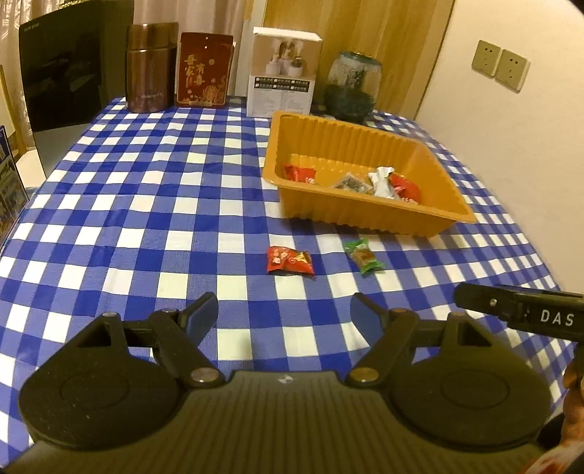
- Would a 0.49 inches slot accommodate the red candy located at (289, 261) widthwise? (yes/no)
- no
- Estimate the camera's range to the orange tray located at (425, 168). No need to be exact.
- 16 inches
- Locate a brown canister with one point.
- (150, 68)
- Estimate the camera's range to the white box. No need to be exact.
- 18 inches
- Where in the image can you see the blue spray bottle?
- no blue spray bottle in this image
